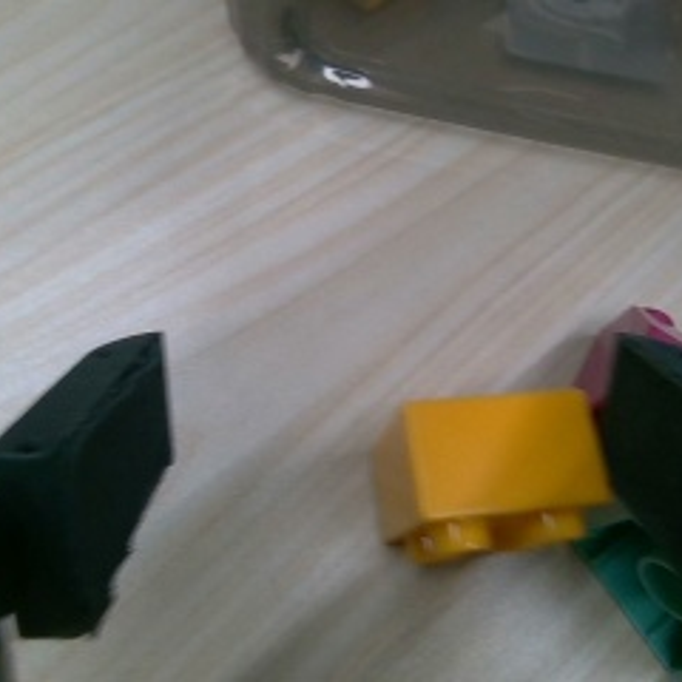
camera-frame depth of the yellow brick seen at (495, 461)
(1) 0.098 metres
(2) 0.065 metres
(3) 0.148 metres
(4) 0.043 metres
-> (1)
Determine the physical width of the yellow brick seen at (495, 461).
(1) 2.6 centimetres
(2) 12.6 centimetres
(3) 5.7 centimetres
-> (1)
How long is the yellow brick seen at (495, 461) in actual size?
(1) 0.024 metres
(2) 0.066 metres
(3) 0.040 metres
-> (3)
